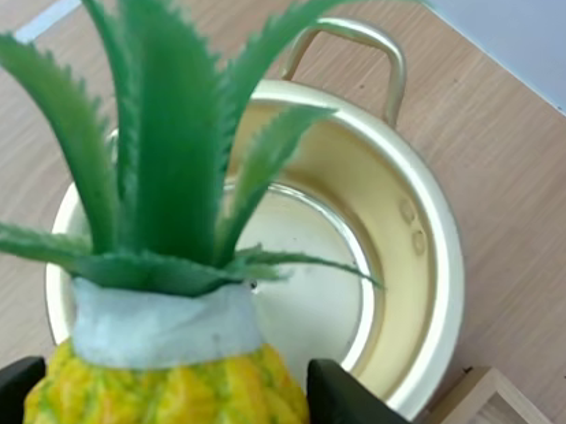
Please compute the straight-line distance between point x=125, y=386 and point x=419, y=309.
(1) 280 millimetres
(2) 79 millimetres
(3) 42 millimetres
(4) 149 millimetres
(4)
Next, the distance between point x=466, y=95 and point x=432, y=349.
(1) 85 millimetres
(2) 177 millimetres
(2)
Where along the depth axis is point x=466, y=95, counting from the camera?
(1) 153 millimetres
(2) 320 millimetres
(2)
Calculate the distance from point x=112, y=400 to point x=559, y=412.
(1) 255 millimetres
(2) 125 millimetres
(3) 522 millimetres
(1)
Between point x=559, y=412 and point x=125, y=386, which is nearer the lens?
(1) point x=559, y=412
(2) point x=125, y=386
(2)
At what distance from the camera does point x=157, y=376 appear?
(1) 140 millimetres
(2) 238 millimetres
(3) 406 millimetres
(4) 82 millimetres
(4)
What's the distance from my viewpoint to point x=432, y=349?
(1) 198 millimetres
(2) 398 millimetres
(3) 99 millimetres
(1)
